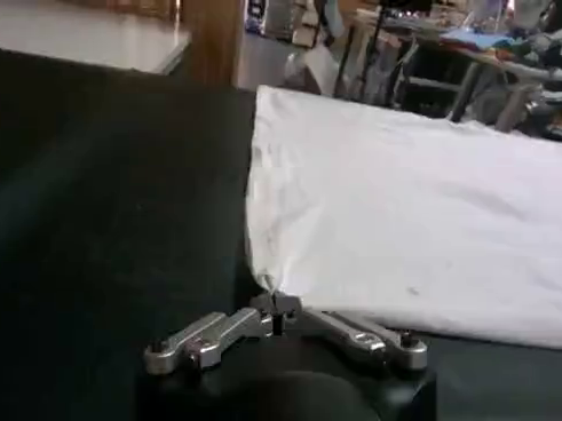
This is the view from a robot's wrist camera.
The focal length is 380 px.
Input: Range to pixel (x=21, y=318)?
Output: 18.8 cm
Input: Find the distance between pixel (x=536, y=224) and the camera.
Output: 37.9 cm
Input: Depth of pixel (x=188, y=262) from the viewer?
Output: 25.1 cm
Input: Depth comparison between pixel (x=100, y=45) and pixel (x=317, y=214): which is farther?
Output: pixel (x=100, y=45)
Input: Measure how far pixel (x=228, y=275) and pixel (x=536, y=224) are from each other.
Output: 31.0 cm
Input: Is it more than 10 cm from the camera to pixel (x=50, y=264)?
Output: yes
